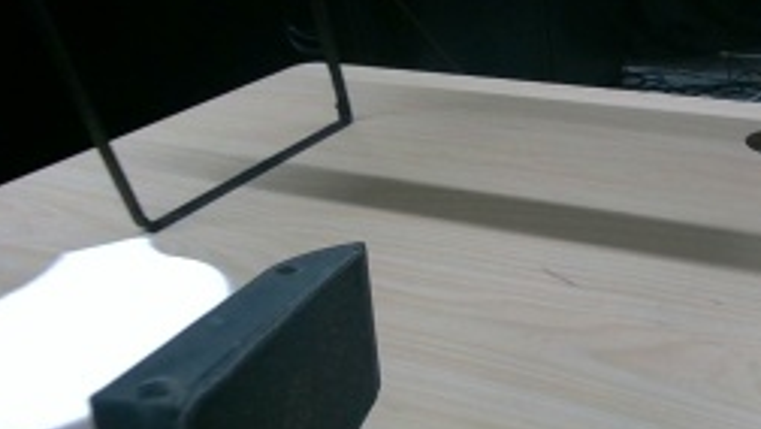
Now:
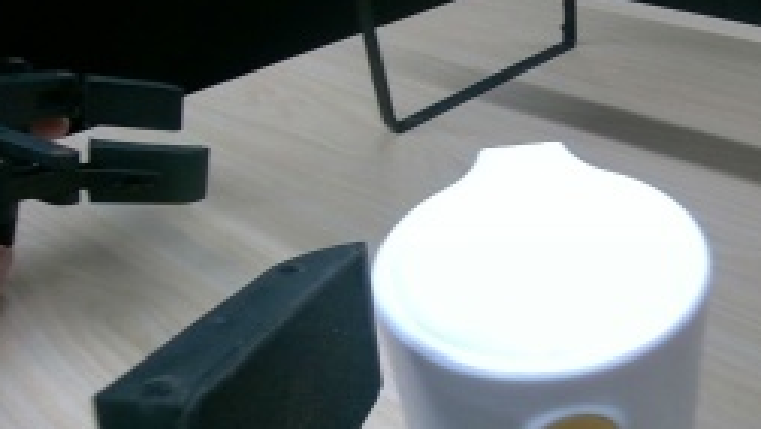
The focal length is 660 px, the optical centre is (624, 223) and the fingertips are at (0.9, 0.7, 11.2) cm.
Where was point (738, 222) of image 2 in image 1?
[478, 268]
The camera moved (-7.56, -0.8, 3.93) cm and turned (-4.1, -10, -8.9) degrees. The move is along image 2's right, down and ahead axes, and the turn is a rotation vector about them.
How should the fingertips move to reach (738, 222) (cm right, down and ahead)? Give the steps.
In image 1: (478, 268)
Lens distortion: small
Corrected for the turn = (478, 268) rotated by (4.1, 10, 8.9) degrees = (594, 207)
Shift in x = 594 - 738 = -144 px
Pixels from centre = 594 - 624 = -30 px
Depth = (focal length * move right - pixels from centre * move ahead) / shift = (660 * (-7.56) - (-30) * 3.93) / (-144) = (-4989.6 - (-117.9)) / (-144) = -4871.7 / (-144) = 33.8 cm
Right of the camera = (x - centre x) * depth / focal length = (738 - 624) * 33.8 / 660 = 5.8 cm
Down from the camera = (y - centre y) * depth / focal length = (222 - 223) * 33.8 / 660 = -0.1 cm
From the fingertips = (right, down, depth) - fingertips = (5.8, -0.1, 33.8) - (0.9, 0.7, 11.2) = (4.9, -0.8, 22.6) cm
Would the fingertips close on that exact spot? no
